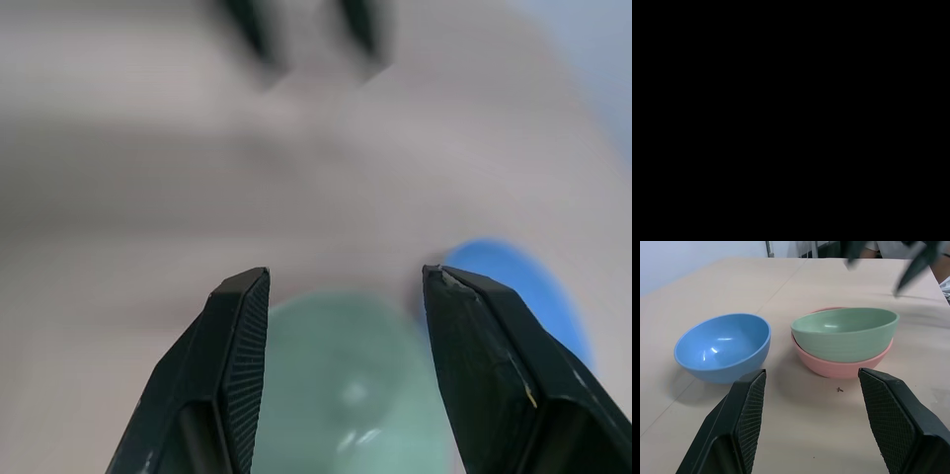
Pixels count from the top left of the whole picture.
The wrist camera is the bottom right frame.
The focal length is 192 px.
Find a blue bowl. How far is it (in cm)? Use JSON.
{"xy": [723, 346], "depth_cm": 33.4}
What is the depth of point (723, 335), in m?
0.335
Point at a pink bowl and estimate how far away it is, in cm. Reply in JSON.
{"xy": [843, 368], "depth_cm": 22.8}
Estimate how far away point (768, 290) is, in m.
0.539
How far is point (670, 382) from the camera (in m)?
0.293
